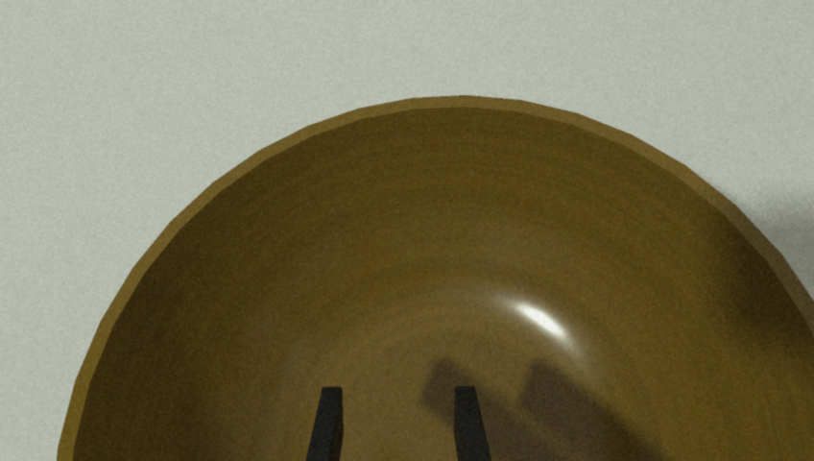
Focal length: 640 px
side-to-side offset of the bowl @ x=448, y=291 from fingertips
Give it in millimetres.
right: 12
What's the sideways correction so the jaws line up with point x=174, y=39? Give it in millimetres.
left: 75
Determine whether the gripper is lined up with point x=607, y=411 to a tolerance of 30 mm.
No
Quick one: fingertip distance to point x=63, y=189? Give it in millimetres.
134
Vertically, in the gripper's view, how far is the bowl @ x=448, y=291 from the jaws' center line? Give it in millimetres.
up: 7
